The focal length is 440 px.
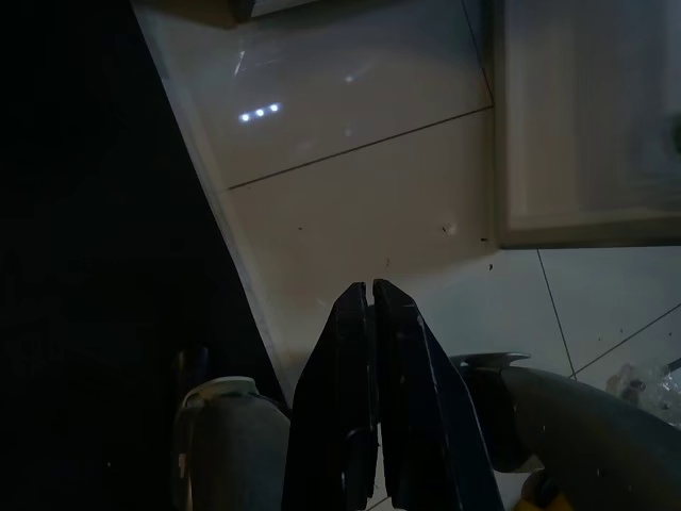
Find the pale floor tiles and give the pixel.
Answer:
(351,202)

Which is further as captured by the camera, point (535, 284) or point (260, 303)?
point (535, 284)

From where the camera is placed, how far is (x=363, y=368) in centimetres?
7.6

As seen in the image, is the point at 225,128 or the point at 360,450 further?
the point at 225,128

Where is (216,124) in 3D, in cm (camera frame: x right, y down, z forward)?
(-19.8, -19.6, 65.3)

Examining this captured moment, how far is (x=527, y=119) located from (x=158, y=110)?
634 millimetres

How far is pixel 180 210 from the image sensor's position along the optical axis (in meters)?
0.627

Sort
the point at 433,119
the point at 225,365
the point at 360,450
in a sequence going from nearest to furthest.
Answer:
1. the point at 360,450
2. the point at 225,365
3. the point at 433,119

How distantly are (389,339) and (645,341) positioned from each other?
1.163 meters

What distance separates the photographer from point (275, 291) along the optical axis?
677mm

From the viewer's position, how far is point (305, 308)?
27.19 inches

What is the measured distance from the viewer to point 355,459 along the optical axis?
65 mm

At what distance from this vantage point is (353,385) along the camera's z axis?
7.2 centimetres

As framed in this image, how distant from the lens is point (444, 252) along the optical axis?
80.2 cm

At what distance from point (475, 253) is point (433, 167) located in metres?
0.183

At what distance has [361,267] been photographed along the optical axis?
0.736 meters

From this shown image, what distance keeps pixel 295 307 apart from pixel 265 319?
51mm

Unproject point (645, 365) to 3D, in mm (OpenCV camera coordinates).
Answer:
(690, 261, 996)
